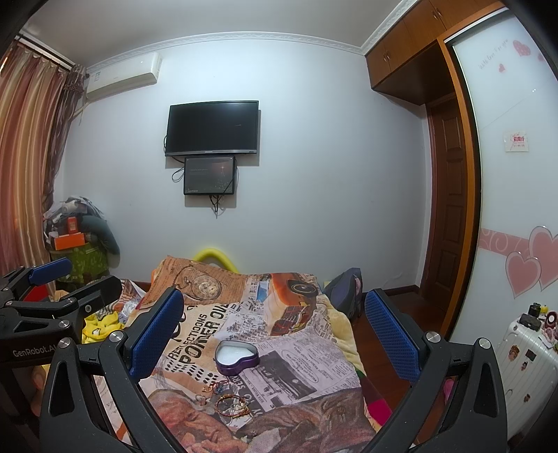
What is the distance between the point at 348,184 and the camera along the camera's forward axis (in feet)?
5.558

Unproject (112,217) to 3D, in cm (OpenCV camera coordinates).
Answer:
(-141.9, -10.8, 154.1)

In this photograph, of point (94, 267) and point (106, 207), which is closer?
point (94, 267)

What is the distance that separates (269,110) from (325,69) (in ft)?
2.367

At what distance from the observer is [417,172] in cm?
174.1

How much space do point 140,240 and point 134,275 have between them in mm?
348

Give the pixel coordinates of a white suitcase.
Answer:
(523, 362)

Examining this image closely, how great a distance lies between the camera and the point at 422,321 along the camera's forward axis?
55.00 inches

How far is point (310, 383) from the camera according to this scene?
1.154 ft

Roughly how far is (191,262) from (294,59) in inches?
73.62

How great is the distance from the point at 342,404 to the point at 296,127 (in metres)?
1.738

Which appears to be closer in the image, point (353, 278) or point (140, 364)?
point (140, 364)

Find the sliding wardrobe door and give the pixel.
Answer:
[516,174]

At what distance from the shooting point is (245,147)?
1.516 meters

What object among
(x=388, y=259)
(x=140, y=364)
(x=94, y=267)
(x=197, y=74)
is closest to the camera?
(x=140, y=364)

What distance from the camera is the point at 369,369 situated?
1.029 meters

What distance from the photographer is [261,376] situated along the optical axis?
14.85 inches

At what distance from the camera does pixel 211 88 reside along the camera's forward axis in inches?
58.06

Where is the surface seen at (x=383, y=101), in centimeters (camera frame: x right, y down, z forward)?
(107.8, -124.2, 160.7)
